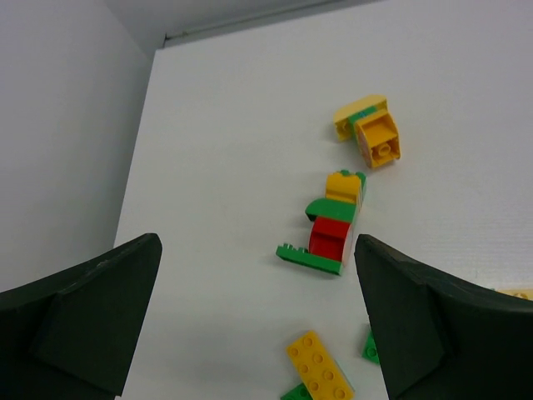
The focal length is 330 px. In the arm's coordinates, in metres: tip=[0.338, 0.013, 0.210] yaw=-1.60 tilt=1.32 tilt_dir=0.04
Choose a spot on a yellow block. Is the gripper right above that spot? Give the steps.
Yellow block: pixel (343, 187)
Spot straight below the gripper: (322, 301)
Error right in the image ~ 0.036 m
Error up in the image ~ 0.094 m
Image right, in the arm's axes = (cos(yaw), sin(yaw)) = (cos(-1.60), sin(-1.60)) = (-0.029, -1.000)
Image up, in the arm's axes = (-sin(yaw), cos(yaw)) = (1.000, -0.029)
Move = error right * image right + error up * image up = 0.036 * (-0.029, -1.000) + 0.094 * (1.000, -0.029) = (0.093, -0.039) m
Goal = tip + move = (0.338, 0.013) + (0.093, -0.039) = (0.431, -0.026) m
Length of the move = sqrt(0.093**2 + (-0.039)**2) = 0.101 m
Lined up (within 0.02 m)? 0.101 >= 0.02, so no
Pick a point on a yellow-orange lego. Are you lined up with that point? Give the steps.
Yellow-orange lego: pixel (321, 375)
Spot straight below the gripper: (322, 301)
Error right in the image ~ -0.002 m
Error up in the image ~ -0.066 m
Image right, in the arm's axes = (cos(yaw), sin(yaw)) = (cos(-1.60), sin(-1.60)) = (-0.029, -1.000)
Image up, in the arm's axes = (-sin(yaw), cos(yaw)) = (1.000, -0.029)
Move = error right * image right + error up * image up = -0.002 * (-0.029, -1.000) + (-0.066) * (1.000, -0.029) = (-0.066, 0.004) m
Goal = tip + move = (0.338, 0.013) + (-0.066, 0.004) = (0.272, 0.017) m
Length of the move = sqrt((-0.066)**2 + 0.004**2) = 0.066 m
Lined up (within 0.02 m)? 0.066 >= 0.02, so no
